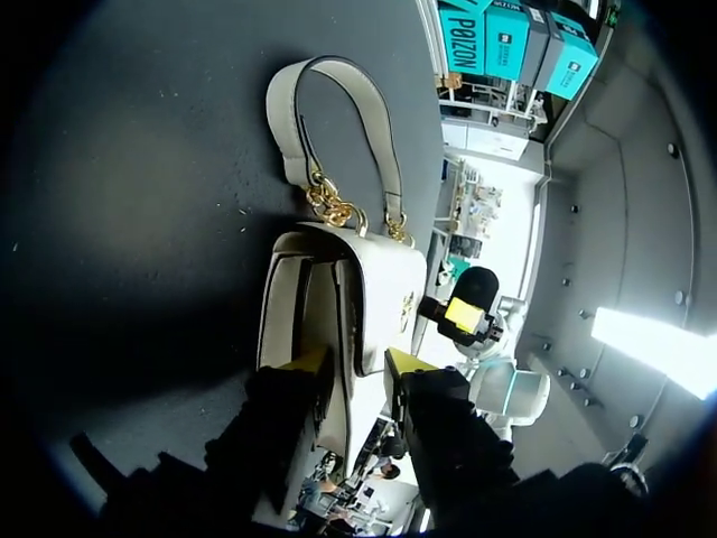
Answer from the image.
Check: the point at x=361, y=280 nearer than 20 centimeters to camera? yep
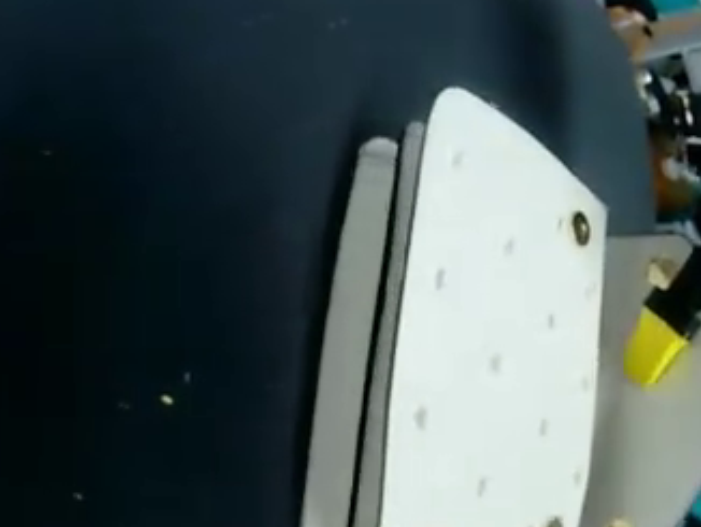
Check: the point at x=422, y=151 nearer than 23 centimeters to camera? yep
